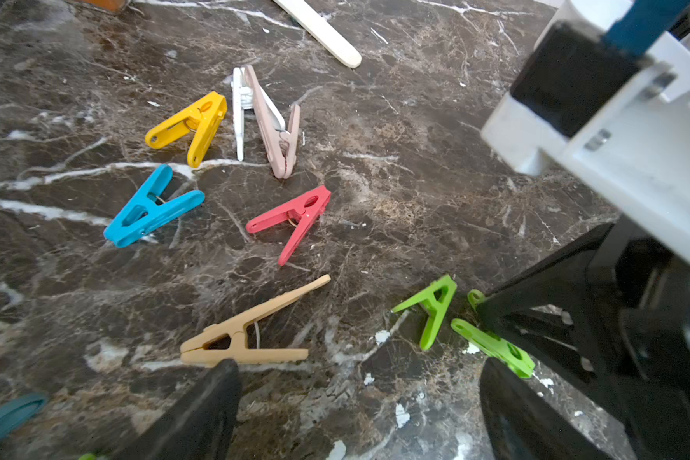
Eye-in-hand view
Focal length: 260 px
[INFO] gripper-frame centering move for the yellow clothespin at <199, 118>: left by 10.5 centimeters, then up by 6.9 centimeters
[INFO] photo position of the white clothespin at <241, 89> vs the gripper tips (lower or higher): higher
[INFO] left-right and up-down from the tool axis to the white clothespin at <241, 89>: left by 8.5 centimeters, then up by 8.5 centimeters
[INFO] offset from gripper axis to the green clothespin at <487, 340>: right by 8.0 centimeters, then down by 4.6 centimeters
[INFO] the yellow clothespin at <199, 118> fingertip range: 17.6 centimeters
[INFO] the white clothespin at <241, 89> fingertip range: 19.1 centimeters
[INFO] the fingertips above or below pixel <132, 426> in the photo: above
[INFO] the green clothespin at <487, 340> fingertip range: 10.7 centimeters
